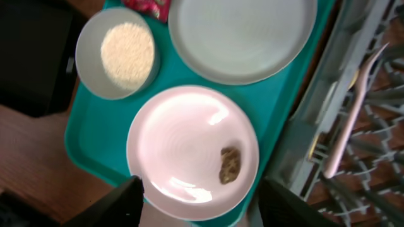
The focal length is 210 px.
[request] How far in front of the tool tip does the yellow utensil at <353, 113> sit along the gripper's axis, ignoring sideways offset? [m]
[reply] 0.119 m
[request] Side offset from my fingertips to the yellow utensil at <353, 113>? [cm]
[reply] right 15.8 cm
